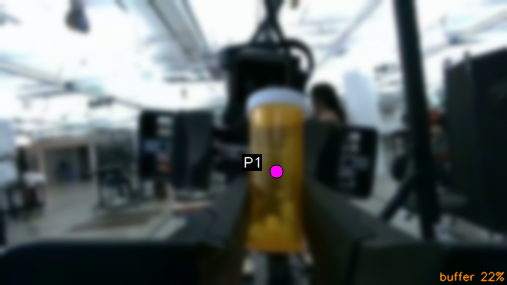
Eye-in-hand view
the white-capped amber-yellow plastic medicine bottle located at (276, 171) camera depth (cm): 9
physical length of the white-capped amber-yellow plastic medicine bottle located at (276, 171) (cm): 6
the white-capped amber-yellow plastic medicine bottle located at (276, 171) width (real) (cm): 2
